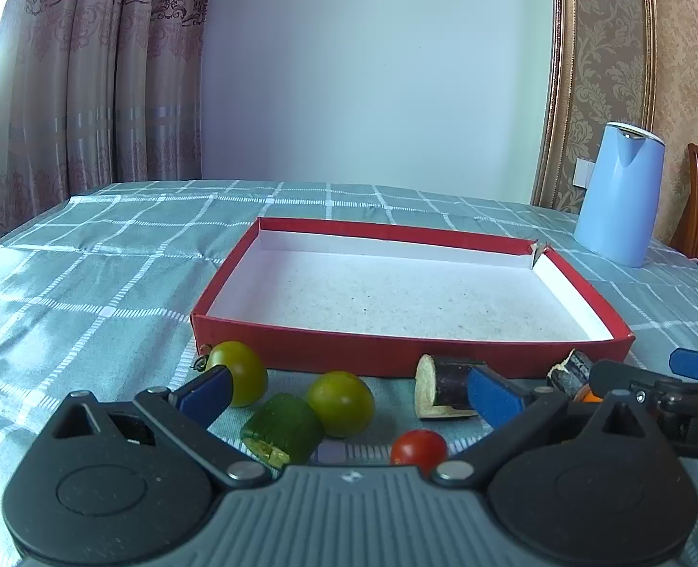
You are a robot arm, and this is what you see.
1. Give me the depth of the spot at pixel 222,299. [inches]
roughly 9.7 in
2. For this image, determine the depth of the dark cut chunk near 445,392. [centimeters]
roughly 16.8 cm
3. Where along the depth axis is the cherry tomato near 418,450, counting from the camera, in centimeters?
roughly 14.0 cm
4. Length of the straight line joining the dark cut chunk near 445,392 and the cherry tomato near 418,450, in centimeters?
roughly 3.7 cm
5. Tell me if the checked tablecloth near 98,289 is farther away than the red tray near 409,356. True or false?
true
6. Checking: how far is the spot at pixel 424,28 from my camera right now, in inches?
roughly 36.3 in
